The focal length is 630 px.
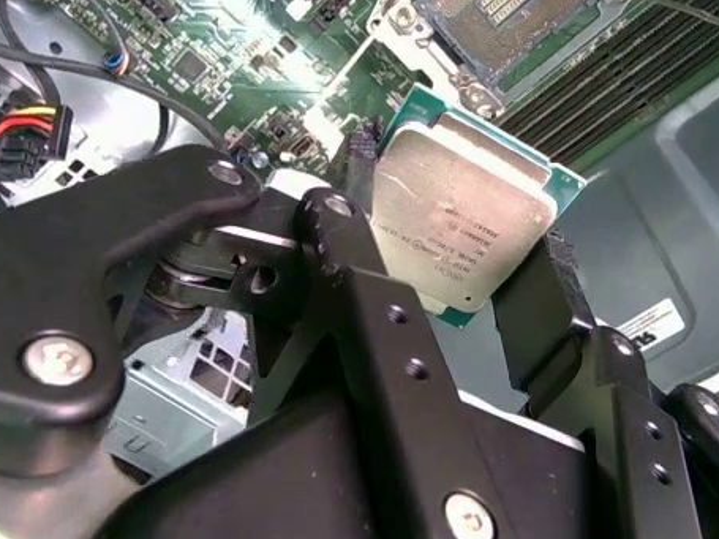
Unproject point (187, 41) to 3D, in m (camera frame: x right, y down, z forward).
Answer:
(-0.075, -0.100, 0.277)

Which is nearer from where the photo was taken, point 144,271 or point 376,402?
point 376,402

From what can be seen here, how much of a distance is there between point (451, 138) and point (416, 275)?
0.036 meters

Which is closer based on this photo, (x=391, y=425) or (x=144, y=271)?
(x=391, y=425)

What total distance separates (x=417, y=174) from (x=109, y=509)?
0.096 meters

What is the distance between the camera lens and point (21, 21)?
28.9 cm

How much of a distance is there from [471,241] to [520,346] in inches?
1.08

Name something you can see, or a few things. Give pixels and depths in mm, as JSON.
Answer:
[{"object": "cpu", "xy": [457, 228], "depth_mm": 147}]

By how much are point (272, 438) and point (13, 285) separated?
1.28 inches

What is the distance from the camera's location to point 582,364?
119 mm

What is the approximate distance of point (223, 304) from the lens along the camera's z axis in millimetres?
109

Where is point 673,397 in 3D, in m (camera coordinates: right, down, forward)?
(0.059, 0.024, 0.114)

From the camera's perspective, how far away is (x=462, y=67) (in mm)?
268

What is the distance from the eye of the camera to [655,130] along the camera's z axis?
0.278m

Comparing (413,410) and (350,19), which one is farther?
(350,19)

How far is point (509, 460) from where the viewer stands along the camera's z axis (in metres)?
0.084

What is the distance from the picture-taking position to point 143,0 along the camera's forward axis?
0.267 meters

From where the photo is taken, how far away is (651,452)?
0.089 metres
